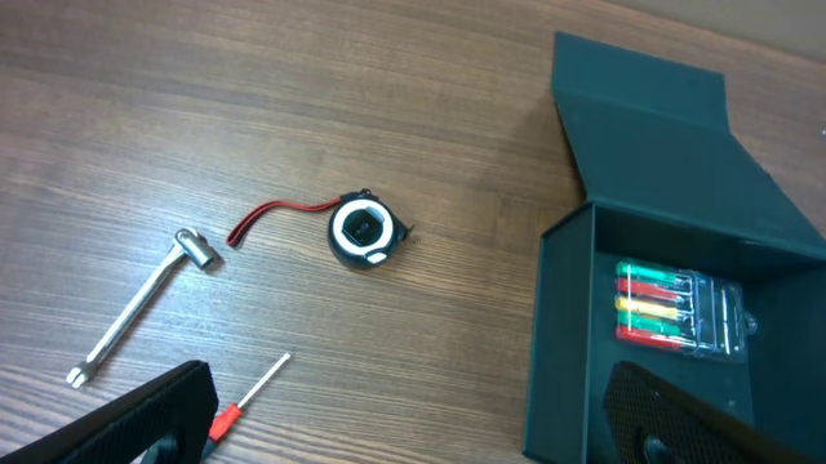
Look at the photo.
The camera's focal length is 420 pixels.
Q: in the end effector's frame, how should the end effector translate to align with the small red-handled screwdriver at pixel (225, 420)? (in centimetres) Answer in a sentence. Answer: Along its own axes, the gripper should go toward the small red-handled screwdriver at pixel (225, 420) by 12.9 centimeters to the left and 16.9 centimeters down.
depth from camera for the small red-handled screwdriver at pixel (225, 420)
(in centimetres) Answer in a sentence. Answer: The distance from the camera to the small red-handled screwdriver at pixel (225, 420) is 28.6 centimeters.
